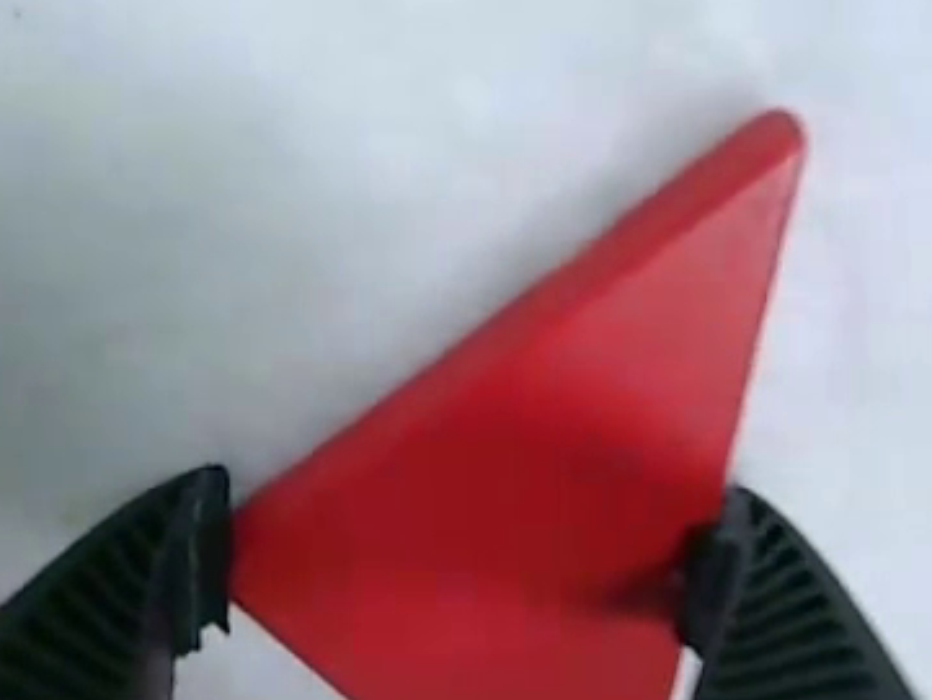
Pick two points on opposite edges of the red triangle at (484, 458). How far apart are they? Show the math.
True size ~ 3.5 cm
Opposite edges: (354, 425), (710, 516)
Size in the image = sqrt((710 - 354)**2 + (516 - 425)**2) = 367 px
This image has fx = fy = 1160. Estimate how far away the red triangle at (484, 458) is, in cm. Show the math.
Depth = focal length * true size / size in the image = 1160 * 3.5 / 367 = 11.1 cm
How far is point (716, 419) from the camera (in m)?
0.105
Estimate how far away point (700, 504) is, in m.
0.111
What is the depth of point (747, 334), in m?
0.100
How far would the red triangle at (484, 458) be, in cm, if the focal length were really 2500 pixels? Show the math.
Depth = focal length * true size / size in the image = 2500 * 3.5 / 367 = 23.8 cm
